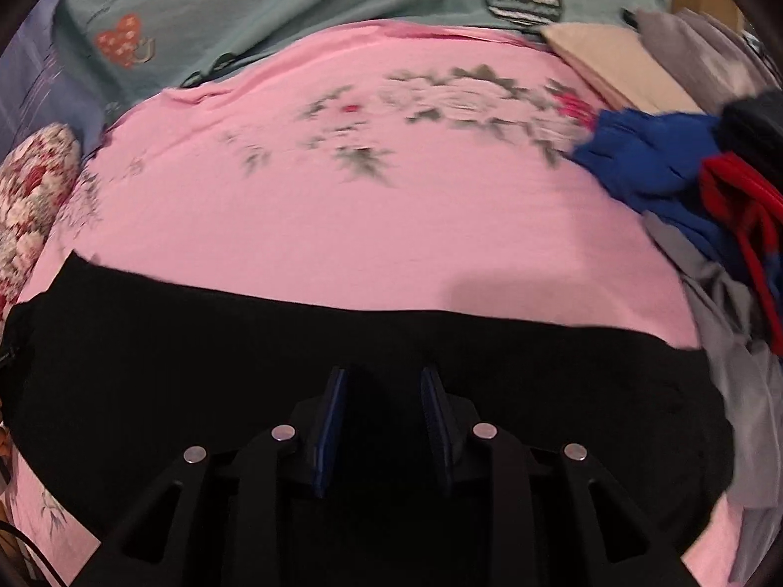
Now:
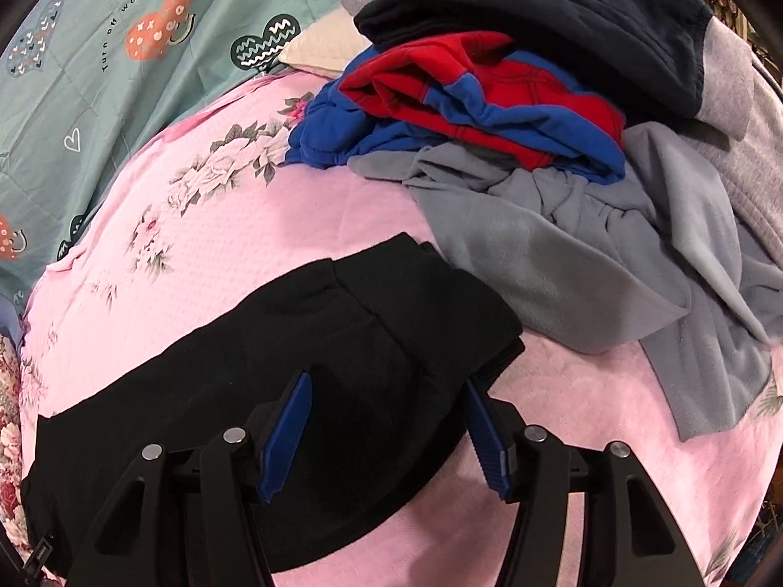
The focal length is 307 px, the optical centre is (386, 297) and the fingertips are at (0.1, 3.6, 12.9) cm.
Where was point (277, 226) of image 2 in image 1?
[571, 234]
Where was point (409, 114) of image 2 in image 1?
[746, 247]
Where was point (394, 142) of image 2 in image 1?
[693, 232]
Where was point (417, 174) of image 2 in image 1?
[703, 284]
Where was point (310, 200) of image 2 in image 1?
[606, 228]
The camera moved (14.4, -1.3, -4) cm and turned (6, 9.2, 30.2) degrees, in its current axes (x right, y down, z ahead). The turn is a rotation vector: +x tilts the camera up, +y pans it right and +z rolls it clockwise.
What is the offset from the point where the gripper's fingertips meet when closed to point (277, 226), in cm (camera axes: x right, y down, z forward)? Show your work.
In image 1: (571, 234)
Lens distortion: too large to triangulate
Estimated depth ≈ 22.5 cm
Right of the camera ≈ -8.5 cm
Down from the camera ≈ -5.6 cm
Offset = (right, down, depth) - fingertips = (-8.5, -5.6, 22.5) - (0.1, 3.6, 12.9) = (-8.6, -9.2, 9.6) cm
Between the fingers? no
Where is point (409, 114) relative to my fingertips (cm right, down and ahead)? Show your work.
In image 1: (746, 247)
Lens distortion: too large to triangulate
Estimated depth ≈ 15.4 cm
Right of the camera ≈ 1.3 cm
Down from the camera ≈ -10.6 cm
Offset = (right, down, depth) - fingertips = (1.3, -10.6, 15.4) - (0.1, 3.6, 12.9) = (1.2, -14.2, 2.5) cm
Between the fingers? no
